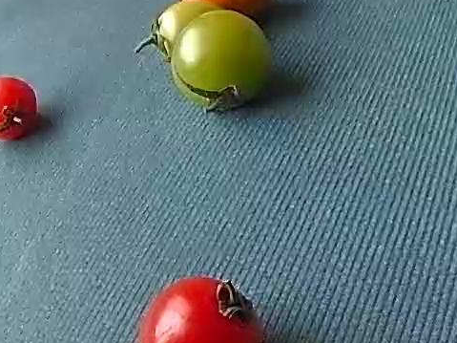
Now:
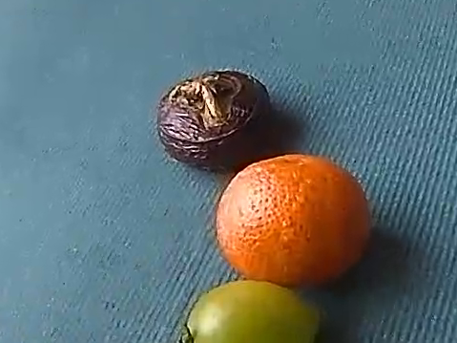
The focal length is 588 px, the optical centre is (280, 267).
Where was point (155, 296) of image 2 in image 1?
[138, 47]
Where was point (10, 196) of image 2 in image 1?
[42, 25]
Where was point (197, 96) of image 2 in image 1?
out of view
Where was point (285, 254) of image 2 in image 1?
out of view
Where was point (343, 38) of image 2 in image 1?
out of view
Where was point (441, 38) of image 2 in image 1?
out of view
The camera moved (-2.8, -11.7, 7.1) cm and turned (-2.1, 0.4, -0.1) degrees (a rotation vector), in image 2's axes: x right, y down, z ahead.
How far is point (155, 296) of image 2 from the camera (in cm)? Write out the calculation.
Same point in image 1: (138, 47)
Lens distortion: too large to triangulate
Depth ≈ 17.1 cm
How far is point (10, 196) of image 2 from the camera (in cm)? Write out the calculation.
Same point in image 1: (42, 25)
Lens distortion: too large to triangulate
Depth ≈ 21.0 cm
